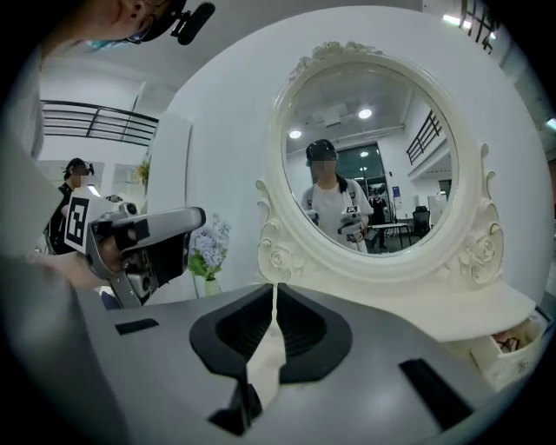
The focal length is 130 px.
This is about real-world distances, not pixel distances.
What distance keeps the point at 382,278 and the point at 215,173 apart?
677 mm

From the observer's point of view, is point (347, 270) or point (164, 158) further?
point (164, 158)

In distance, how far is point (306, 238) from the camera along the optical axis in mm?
302

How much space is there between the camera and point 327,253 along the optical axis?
276 mm

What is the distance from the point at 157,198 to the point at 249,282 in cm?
71.8

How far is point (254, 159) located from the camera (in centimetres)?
39.8

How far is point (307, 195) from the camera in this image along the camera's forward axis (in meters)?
0.342

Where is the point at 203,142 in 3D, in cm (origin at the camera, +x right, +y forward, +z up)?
(-43.2, 62.5, 44.9)

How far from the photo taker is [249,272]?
44.4 centimetres

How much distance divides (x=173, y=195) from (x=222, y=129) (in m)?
0.513

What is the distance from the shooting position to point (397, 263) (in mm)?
204

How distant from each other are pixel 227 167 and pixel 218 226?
0.267 m

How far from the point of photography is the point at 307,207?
1.126ft

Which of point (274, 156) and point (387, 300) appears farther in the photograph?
point (274, 156)

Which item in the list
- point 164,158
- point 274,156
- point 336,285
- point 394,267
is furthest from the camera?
point 164,158

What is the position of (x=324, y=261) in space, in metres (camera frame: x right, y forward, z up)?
(0.103, 0.281, -0.092)

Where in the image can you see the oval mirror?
(368, 174)

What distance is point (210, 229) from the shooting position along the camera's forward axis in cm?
31.9
